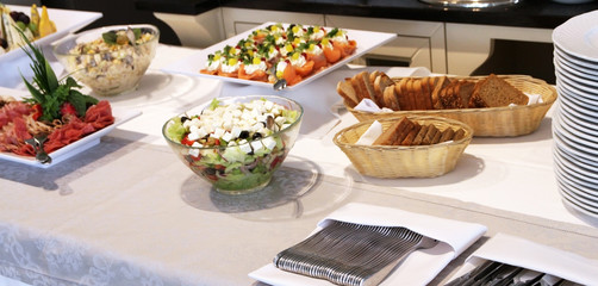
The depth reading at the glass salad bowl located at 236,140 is 2.06 metres.
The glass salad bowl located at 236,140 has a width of 0.22 metres.
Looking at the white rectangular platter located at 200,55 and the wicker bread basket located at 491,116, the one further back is the white rectangular platter.
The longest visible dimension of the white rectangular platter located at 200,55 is 0.49 metres.
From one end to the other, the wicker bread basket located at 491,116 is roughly 0.34 metres.
